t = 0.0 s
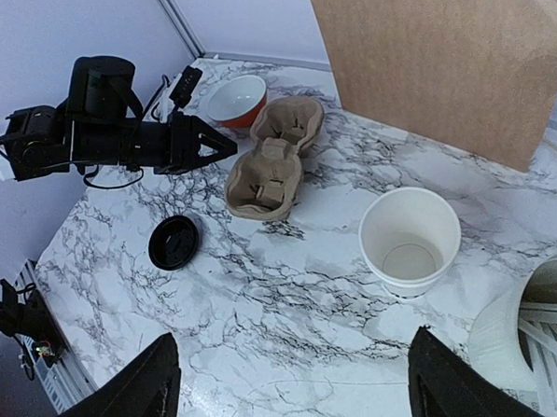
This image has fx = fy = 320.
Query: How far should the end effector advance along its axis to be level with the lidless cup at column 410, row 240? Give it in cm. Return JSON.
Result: {"result_cm": 22.5}
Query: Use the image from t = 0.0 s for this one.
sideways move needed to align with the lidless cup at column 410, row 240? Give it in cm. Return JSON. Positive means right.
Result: {"right_cm": 13.6}
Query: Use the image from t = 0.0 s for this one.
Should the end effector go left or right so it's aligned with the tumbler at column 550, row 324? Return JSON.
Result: {"result": "right"}
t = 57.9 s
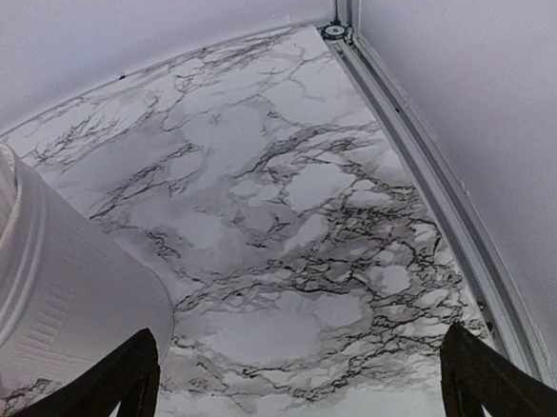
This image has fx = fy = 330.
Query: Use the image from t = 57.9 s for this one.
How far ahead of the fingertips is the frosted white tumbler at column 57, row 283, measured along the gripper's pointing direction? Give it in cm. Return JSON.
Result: {"result_cm": 2.2}
